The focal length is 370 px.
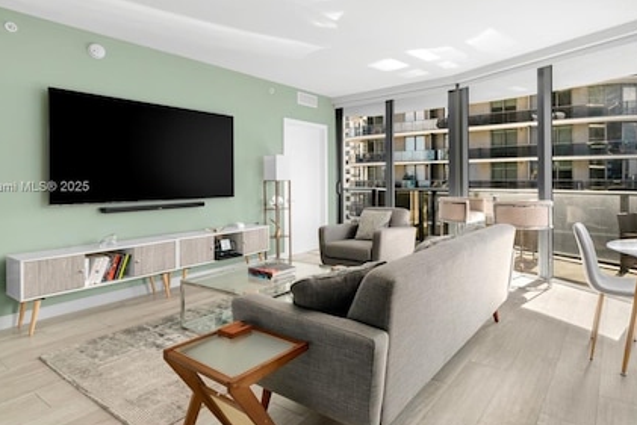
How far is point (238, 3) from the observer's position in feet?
9.83

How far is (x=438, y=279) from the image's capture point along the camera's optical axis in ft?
5.84

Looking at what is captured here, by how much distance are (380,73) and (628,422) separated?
13.9 feet

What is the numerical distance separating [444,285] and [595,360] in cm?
133

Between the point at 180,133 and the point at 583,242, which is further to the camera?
the point at 180,133

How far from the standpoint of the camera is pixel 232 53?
13.8 ft

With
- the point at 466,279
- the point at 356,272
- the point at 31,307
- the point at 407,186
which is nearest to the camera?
the point at 356,272

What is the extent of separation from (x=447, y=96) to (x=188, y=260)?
12.5 ft

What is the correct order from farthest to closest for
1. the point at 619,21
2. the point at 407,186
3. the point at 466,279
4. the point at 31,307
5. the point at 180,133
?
1. the point at 407,186
2. the point at 180,133
3. the point at 31,307
4. the point at 619,21
5. the point at 466,279

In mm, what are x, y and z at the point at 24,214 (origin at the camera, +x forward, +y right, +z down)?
(3599, -2389, -16)

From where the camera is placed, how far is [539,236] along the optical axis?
3.99m

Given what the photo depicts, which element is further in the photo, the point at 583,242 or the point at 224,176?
the point at 224,176

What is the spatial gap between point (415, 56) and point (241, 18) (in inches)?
74.9

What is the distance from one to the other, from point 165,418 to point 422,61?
157 inches

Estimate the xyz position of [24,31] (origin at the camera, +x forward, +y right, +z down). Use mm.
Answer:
(3451, -2371, -1532)

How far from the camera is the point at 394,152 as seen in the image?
5.66 m

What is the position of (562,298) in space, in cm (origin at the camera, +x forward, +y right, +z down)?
(335, 241, 84)

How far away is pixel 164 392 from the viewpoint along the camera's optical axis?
234cm

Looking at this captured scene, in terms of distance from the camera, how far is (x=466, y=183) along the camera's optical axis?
187 inches

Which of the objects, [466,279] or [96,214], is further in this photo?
[96,214]

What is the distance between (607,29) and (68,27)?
4.99 m

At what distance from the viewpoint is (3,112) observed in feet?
11.2

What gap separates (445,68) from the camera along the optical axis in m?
4.36
